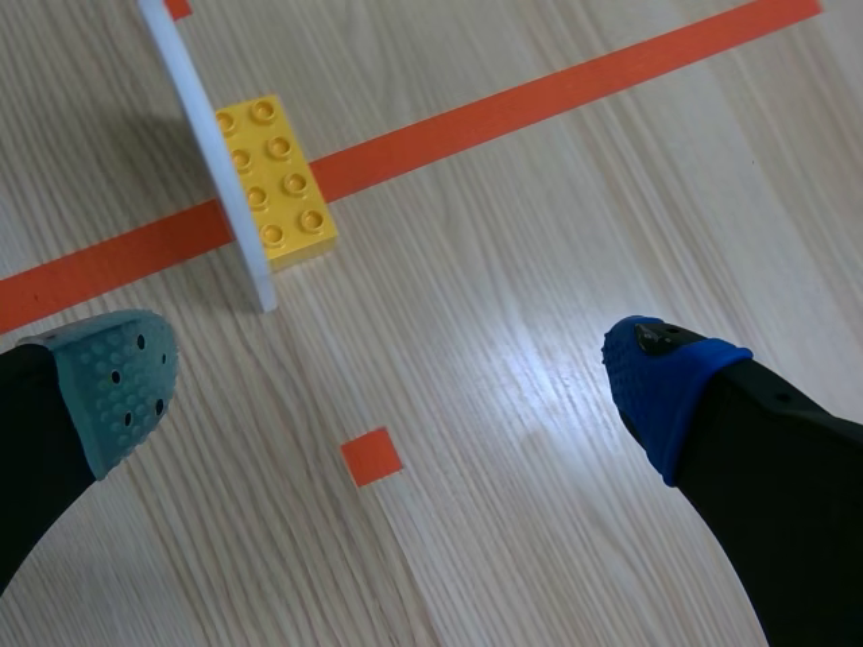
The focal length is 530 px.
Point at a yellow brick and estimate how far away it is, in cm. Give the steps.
Position in the image: (279, 177)
Edges: (250, 99), (306, 257)
Size in the image = √((306 − 250)² + (257 − 99)²) = 168 px
Physical size ≈ 6.5 cm
Distance = focal length × physical size / size in the image = 530 × 6.5 / 168 = 20.5 cm
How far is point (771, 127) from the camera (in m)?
0.276
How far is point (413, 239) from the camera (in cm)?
23.5
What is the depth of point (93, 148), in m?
0.217
